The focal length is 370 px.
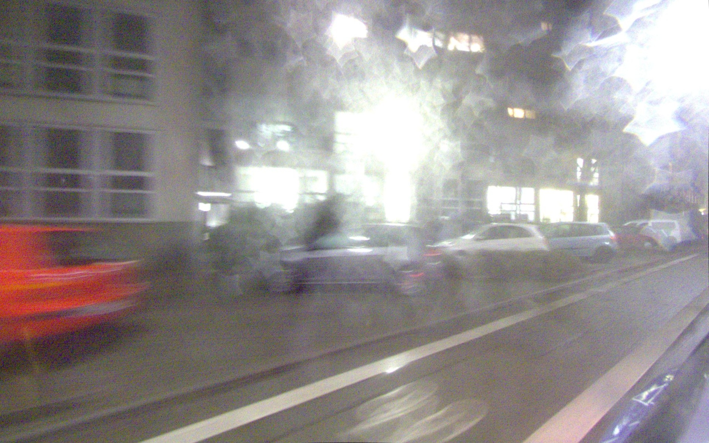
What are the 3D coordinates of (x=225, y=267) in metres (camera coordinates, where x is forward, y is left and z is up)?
(11.30, 3.84, -1.50)

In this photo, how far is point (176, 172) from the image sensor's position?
1378 cm

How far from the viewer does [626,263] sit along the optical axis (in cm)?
1295

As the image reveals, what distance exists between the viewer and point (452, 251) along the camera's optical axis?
12.1 m

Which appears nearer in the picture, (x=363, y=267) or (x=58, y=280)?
(x=58, y=280)

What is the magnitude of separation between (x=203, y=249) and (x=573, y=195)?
33626 mm

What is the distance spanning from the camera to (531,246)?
11897 mm

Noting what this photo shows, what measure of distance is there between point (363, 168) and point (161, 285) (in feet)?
51.3

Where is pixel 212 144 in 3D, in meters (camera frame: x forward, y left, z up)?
(26.49, 9.92, 5.04)

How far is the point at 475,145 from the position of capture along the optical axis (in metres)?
25.0

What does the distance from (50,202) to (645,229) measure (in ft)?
89.9

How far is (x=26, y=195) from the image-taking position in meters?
11.2

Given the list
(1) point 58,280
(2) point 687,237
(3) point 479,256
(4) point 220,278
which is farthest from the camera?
(2) point 687,237

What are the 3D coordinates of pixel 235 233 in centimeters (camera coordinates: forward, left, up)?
(1117, 347, -49)

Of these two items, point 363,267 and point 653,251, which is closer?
point 363,267

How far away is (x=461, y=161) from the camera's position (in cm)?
2418

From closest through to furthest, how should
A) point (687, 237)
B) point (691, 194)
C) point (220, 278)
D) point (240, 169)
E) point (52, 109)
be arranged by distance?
point (220, 278) < point (52, 109) < point (240, 169) < point (687, 237) < point (691, 194)

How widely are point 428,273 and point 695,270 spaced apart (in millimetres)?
10073

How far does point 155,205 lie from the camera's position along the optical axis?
469 inches

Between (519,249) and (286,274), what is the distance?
8.02 meters

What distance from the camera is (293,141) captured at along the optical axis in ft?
68.8

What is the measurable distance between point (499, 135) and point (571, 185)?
9330mm

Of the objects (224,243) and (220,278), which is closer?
(220,278)
